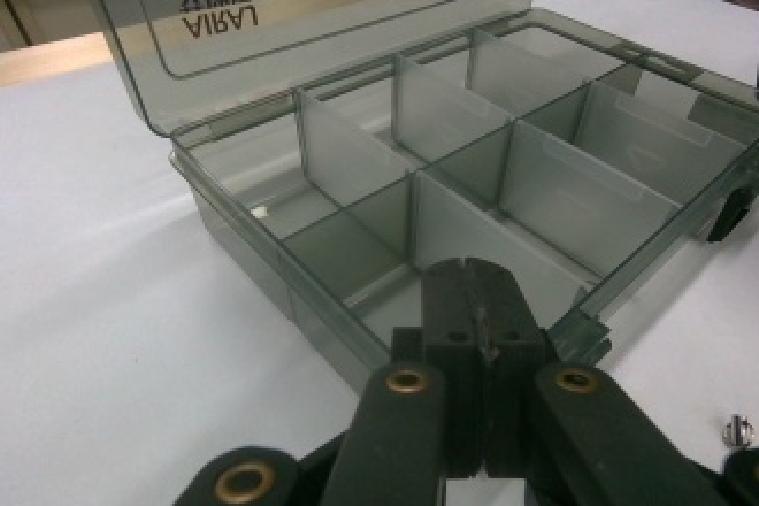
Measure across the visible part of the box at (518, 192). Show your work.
Physical size ≈ 19.4 cm
Edge pixels: (194, 192), (757, 192)
Apparent size = 757 - 194 = 563 px
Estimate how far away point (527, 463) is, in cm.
7.7
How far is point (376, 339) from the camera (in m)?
0.09
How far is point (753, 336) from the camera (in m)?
0.17
